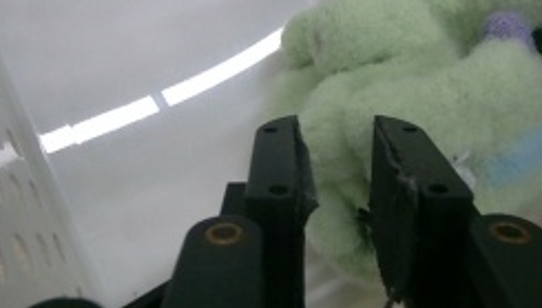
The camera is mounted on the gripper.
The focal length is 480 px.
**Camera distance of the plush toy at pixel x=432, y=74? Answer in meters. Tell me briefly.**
Somewhere near 0.123 m.

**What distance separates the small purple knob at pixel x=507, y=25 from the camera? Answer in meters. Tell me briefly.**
Approximately 0.124 m.

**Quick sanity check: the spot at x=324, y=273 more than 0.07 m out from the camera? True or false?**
True.

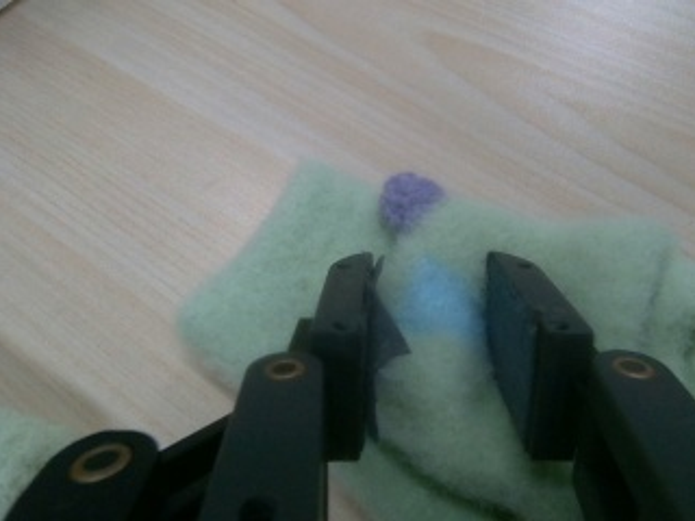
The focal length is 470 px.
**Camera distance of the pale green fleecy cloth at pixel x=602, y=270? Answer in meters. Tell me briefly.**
Somewhere near 0.094 m.

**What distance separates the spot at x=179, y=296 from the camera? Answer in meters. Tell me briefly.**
Approximately 0.131 m.

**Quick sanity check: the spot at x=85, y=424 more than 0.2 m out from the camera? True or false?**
False.

